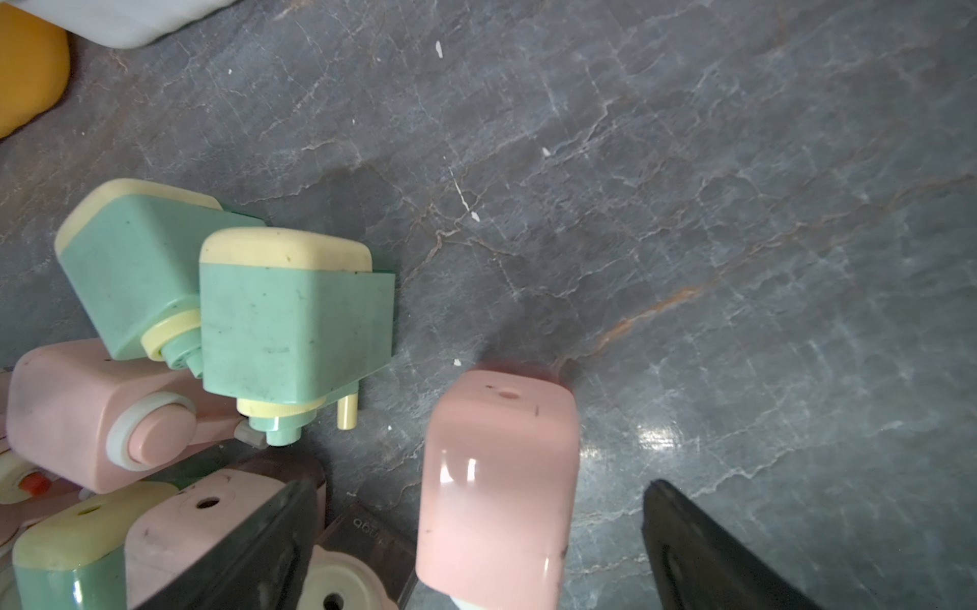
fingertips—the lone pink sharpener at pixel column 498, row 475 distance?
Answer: The Euclidean distance from the gripper fingertips to the lone pink sharpener at pixel column 498, row 475 is 1.7cm.
